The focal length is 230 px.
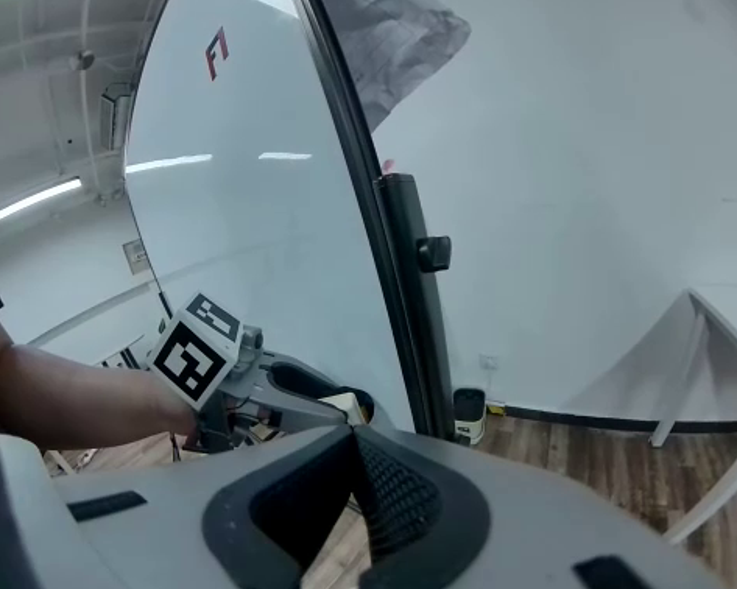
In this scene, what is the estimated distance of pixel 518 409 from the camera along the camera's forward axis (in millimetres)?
1054

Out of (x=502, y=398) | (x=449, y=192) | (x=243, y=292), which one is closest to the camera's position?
(x=243, y=292)

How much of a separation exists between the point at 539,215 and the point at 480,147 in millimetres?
330

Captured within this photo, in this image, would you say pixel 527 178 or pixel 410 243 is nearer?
pixel 410 243

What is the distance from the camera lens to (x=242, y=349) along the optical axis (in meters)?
0.208

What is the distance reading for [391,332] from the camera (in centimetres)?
20.7

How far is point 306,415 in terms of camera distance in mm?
196

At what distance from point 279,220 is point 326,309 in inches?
4.18

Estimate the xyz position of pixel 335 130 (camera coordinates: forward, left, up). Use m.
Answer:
(0.160, 0.023, 0.125)

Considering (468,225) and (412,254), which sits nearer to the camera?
(412,254)

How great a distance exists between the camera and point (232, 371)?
0.180 m

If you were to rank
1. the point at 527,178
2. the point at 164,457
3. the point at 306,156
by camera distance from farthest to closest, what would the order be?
the point at 164,457
the point at 527,178
the point at 306,156

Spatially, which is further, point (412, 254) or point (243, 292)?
point (243, 292)

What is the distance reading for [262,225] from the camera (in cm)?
25.1

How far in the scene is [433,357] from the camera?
18.2 cm

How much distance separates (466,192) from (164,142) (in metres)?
0.951

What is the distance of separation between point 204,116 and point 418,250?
33.7 cm

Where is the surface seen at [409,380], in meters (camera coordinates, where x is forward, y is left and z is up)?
(0.212, -0.039, -0.081)

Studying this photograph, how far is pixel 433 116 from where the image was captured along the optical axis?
0.808 meters

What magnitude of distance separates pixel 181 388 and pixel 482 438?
4.365ft

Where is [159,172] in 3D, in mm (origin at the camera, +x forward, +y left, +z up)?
(392, 467, 292)

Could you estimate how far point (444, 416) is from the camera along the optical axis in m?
0.204

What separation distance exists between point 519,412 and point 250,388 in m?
1.372
